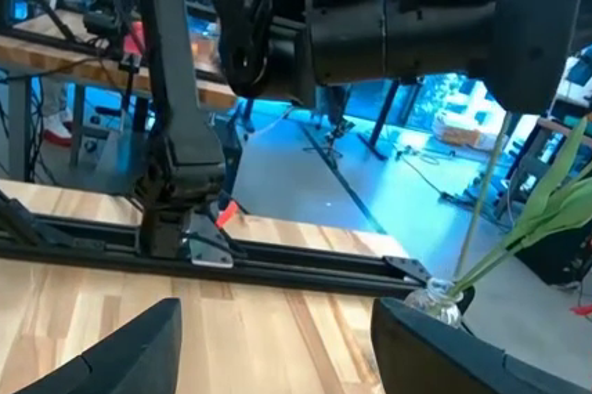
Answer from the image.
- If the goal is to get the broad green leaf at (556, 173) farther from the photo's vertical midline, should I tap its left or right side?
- Left.
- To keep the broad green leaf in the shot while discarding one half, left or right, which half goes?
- Left.
